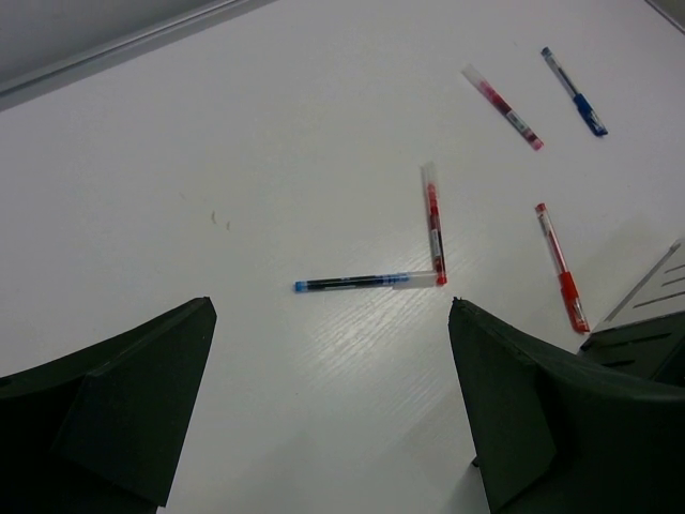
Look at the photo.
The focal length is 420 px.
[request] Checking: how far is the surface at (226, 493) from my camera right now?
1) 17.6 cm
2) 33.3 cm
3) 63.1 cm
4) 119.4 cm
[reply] 2
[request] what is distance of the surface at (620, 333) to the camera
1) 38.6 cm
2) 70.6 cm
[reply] 1
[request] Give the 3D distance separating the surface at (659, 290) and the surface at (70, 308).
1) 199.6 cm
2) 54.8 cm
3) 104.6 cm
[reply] 2
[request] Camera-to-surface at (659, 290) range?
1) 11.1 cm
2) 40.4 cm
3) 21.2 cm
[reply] 2
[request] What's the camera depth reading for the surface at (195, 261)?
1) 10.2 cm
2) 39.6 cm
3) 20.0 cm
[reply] 2
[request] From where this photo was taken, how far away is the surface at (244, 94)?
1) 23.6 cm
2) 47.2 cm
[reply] 2
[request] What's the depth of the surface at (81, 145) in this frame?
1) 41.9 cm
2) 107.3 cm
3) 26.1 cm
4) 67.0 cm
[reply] 1
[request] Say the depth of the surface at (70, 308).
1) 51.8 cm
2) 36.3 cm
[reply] 2
